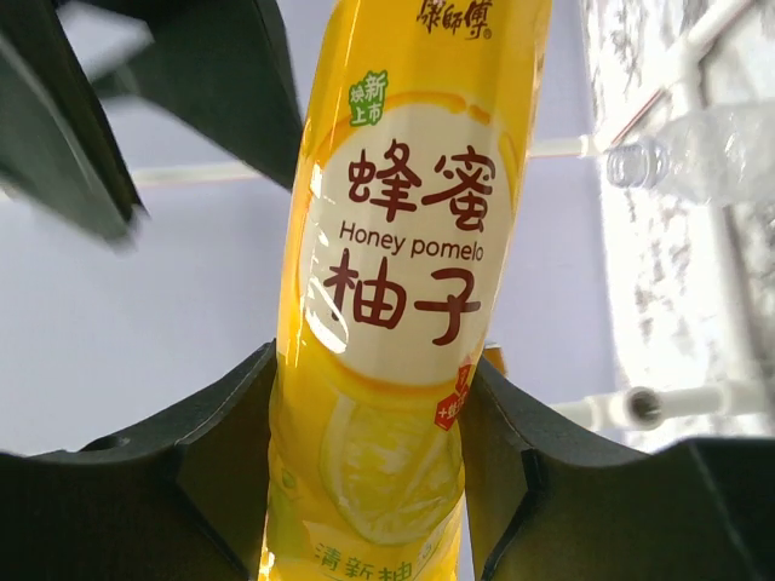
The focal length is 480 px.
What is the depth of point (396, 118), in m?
0.090
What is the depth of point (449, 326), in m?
0.098
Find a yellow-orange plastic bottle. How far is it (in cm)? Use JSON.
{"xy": [418, 127], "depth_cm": 9.0}
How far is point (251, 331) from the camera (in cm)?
71.4
